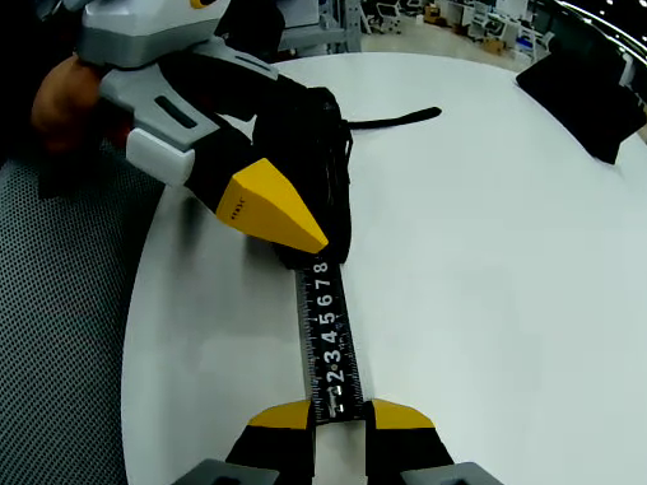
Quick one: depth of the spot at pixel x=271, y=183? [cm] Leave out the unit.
11.4
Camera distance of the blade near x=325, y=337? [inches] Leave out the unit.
4.7
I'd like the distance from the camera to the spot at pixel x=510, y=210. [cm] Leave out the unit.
17.2
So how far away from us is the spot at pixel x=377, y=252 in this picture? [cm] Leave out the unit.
16.7
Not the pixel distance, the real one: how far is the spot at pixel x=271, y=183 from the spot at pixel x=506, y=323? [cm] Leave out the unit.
14.9
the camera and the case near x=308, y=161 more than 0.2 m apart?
No
